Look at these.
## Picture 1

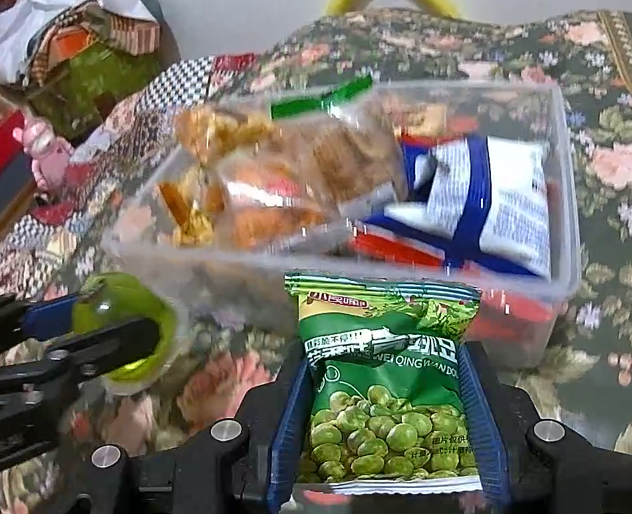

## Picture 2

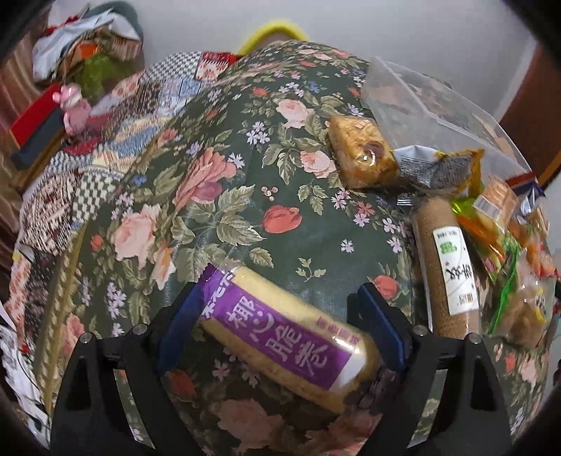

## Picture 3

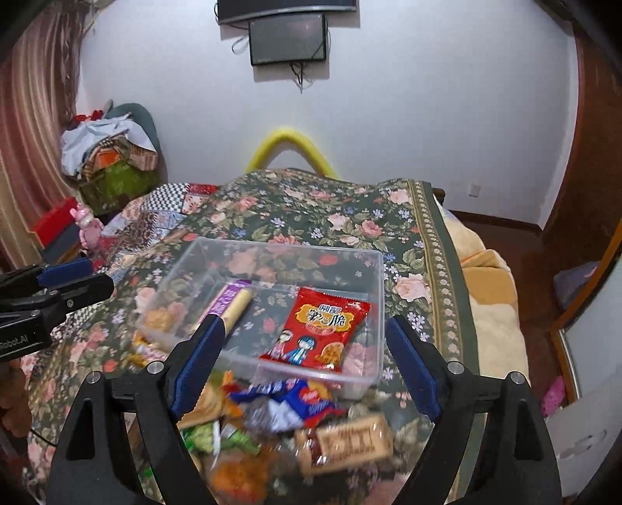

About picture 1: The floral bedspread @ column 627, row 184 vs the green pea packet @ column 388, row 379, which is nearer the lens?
green pea packet

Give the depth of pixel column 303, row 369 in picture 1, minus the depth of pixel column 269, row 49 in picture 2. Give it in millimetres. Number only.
-261

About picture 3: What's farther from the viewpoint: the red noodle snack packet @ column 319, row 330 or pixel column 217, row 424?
red noodle snack packet @ column 319, row 330

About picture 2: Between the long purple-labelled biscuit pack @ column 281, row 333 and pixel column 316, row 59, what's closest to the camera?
long purple-labelled biscuit pack @ column 281, row 333

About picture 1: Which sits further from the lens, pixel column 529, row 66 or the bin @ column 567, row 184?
pixel column 529, row 66

